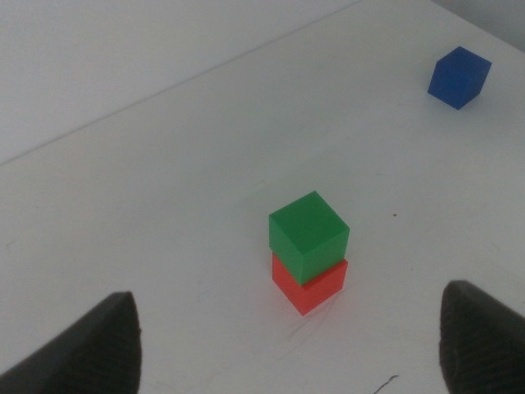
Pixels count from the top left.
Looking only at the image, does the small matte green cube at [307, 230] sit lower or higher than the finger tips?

higher

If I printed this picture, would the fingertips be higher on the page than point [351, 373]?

yes

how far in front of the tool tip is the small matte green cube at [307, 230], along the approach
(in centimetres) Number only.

27

